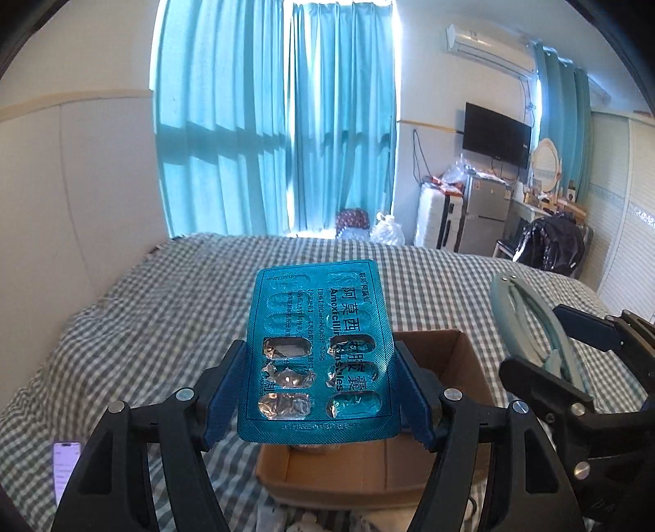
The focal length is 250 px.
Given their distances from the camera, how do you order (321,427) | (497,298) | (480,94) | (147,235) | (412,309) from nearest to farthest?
1. (321,427)
2. (497,298)
3. (412,309)
4. (147,235)
5. (480,94)

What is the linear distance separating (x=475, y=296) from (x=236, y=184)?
1.185m

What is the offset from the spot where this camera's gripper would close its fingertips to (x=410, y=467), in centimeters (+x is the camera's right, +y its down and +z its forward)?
(11.1, 19.0, 9.5)

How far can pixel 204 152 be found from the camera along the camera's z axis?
0.904 m

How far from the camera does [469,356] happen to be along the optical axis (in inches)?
10.03

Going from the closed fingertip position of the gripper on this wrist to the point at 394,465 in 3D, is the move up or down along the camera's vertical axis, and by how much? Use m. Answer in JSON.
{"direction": "down", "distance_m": 0.186}

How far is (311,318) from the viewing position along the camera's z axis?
0.118m

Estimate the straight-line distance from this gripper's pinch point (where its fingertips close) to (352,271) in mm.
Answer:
44

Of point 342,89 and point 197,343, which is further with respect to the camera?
point 342,89

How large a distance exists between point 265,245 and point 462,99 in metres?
2.143

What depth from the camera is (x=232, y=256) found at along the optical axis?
61.2cm

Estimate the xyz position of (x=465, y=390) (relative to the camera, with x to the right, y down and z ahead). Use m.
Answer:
(0.179, 0.133, 0.246)

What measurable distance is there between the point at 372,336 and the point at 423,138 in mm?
2217

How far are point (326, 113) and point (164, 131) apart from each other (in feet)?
5.405

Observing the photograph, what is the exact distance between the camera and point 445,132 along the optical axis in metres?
1.665

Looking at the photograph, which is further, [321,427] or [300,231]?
[300,231]

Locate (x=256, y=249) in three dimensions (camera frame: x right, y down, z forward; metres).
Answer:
(-0.163, -0.083, 0.650)

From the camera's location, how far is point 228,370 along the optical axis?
0.288 feet

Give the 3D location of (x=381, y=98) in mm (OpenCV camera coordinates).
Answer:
(548, -1574, 1711)

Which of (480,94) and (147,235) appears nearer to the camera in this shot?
(147,235)

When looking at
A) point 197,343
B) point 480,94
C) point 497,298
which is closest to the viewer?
point 497,298

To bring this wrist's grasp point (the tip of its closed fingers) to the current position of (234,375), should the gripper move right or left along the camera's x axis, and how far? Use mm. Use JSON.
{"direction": "left", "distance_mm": 33}

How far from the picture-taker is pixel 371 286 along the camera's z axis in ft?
0.419

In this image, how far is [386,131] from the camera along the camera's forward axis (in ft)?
6.158

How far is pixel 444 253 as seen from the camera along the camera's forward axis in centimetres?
60.1

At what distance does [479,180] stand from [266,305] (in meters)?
1.992

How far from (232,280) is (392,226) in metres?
1.348
